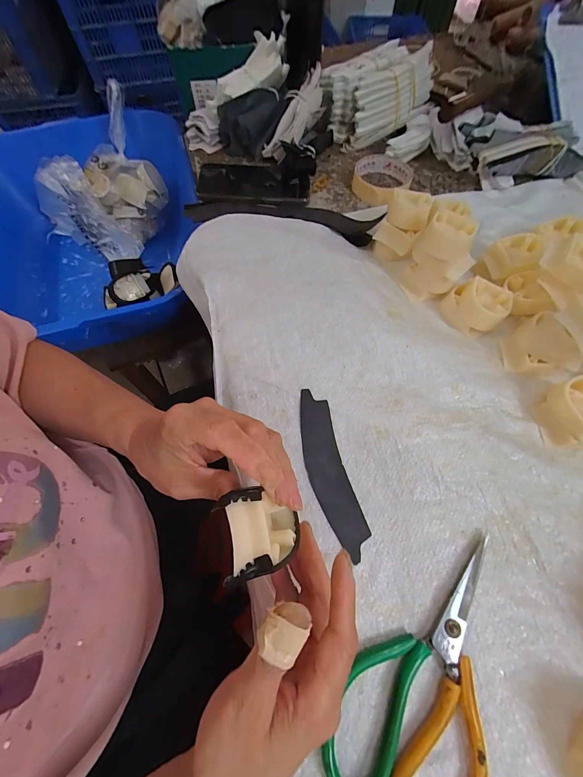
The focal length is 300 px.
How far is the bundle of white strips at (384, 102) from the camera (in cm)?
50.0
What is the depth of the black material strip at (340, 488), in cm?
28.2
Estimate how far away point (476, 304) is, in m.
0.322
